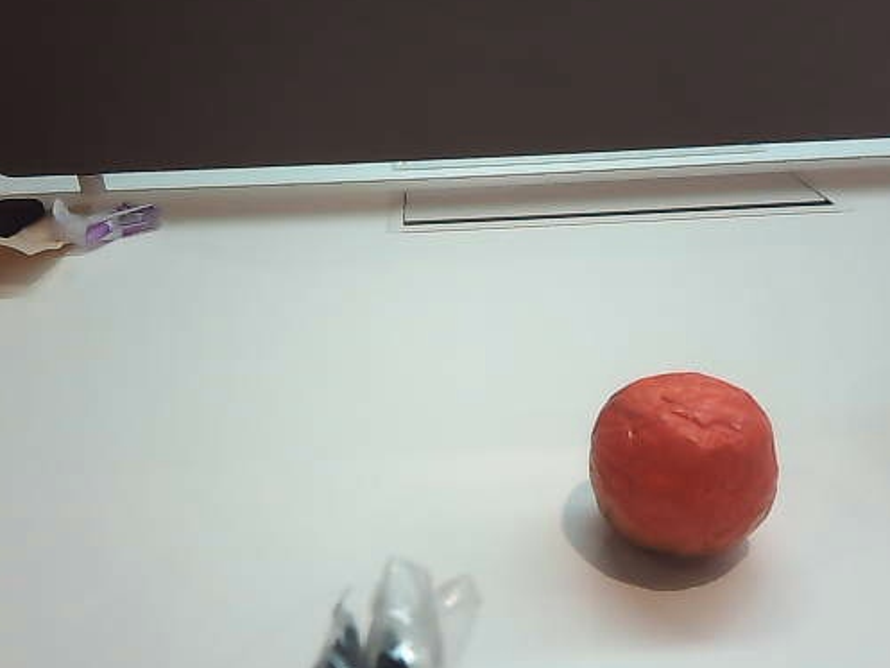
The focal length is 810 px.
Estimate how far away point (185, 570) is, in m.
0.344
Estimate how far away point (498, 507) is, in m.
0.371
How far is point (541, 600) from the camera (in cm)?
32.0
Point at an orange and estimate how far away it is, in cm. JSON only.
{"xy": [683, 462], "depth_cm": 29.9}
